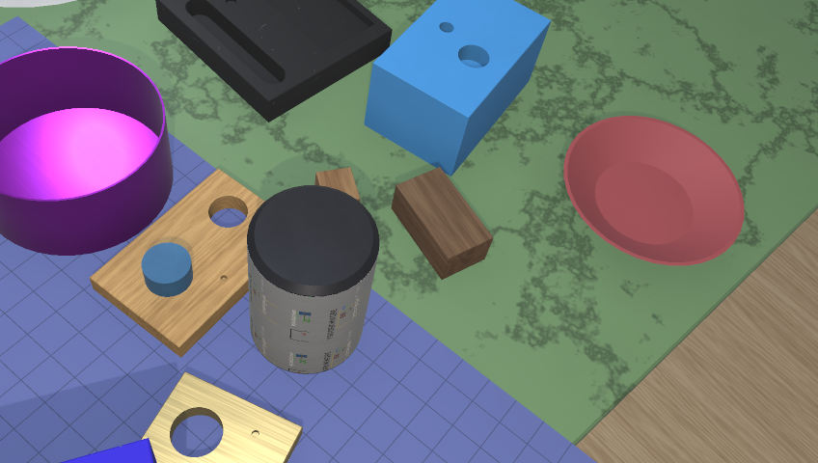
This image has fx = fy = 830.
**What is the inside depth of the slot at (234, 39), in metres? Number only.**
0.017

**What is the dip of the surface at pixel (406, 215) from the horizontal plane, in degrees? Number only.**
90

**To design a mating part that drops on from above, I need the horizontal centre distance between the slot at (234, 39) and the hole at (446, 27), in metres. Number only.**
0.162

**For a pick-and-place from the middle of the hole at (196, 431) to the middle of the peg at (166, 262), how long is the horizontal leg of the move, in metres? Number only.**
0.107

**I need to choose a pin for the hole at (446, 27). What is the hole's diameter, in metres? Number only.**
0.011

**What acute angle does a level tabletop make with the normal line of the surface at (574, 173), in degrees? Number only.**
51

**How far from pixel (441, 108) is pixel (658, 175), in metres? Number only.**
0.196

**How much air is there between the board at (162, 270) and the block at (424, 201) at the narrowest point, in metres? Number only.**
0.072

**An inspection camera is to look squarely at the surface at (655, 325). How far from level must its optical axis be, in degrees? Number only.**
90

